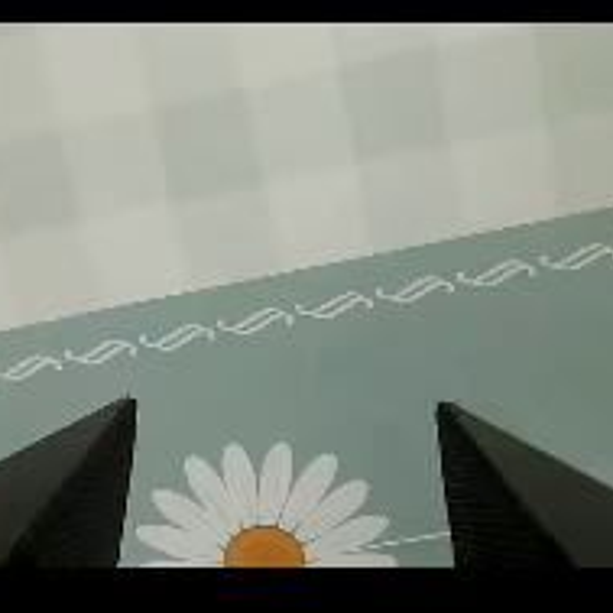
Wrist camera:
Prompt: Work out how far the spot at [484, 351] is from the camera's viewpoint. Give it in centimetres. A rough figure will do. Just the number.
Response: 33

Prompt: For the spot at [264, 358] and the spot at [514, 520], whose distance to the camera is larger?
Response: spot at [264, 358]

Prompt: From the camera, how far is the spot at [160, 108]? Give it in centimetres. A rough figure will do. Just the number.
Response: 31

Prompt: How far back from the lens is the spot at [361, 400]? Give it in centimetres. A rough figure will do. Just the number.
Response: 34

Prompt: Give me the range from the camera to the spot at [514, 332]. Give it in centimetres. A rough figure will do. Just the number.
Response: 33

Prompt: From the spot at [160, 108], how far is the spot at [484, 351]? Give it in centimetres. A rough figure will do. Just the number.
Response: 17

